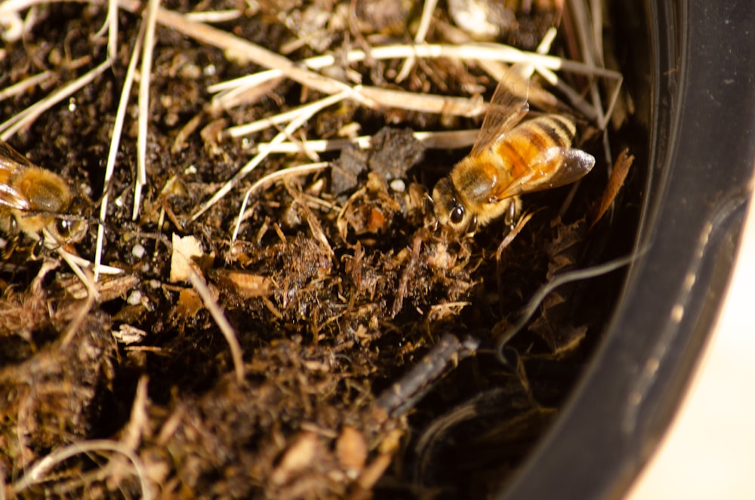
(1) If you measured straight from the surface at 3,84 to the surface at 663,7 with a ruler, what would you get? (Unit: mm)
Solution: 50 millimeters
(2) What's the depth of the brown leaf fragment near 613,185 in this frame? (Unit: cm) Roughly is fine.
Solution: 6 centimeters
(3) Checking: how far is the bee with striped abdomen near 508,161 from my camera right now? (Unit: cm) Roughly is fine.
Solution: 6 centimeters
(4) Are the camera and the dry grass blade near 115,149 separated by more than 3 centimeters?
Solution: yes
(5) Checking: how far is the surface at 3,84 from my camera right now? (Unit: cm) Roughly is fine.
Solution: 7 centimeters
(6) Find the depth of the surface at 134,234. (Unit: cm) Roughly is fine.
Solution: 6 centimeters
